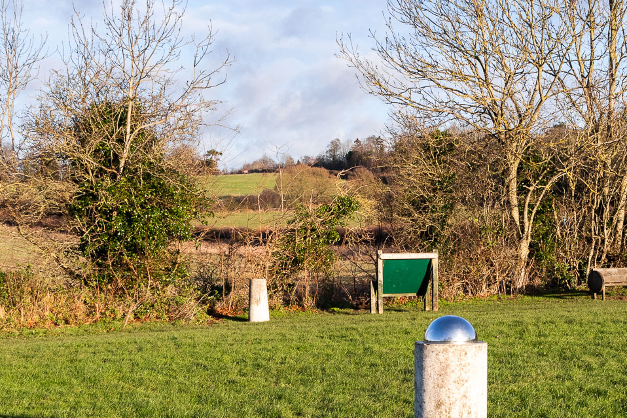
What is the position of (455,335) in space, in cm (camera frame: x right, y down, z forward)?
(81, 73, 449)

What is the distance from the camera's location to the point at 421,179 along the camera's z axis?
56.4 ft

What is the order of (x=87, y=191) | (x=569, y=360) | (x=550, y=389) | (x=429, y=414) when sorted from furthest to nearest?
(x=87, y=191)
(x=569, y=360)
(x=550, y=389)
(x=429, y=414)

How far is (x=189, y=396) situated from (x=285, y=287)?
825 cm

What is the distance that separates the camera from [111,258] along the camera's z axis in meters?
14.9

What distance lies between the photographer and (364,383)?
7890 mm

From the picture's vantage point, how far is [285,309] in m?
15.8

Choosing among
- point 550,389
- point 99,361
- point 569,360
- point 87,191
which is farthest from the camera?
point 87,191

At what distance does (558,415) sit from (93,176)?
11.0 meters

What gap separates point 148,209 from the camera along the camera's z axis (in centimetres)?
1503

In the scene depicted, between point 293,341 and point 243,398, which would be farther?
point 293,341

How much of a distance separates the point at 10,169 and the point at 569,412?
12221 mm

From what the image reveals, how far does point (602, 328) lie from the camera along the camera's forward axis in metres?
10.8

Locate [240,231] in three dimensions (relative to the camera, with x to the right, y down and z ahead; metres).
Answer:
(-1.36, 0.45, 15.87)

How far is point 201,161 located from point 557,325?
771 cm

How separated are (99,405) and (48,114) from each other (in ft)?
30.3

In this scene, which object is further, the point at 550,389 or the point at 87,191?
the point at 87,191

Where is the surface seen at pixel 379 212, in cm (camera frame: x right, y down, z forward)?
(145, 7, 1741)

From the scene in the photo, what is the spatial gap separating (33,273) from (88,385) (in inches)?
271

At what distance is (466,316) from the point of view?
43.8ft

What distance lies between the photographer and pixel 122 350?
10870mm

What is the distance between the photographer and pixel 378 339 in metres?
10.8

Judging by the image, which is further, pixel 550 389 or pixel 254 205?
pixel 254 205
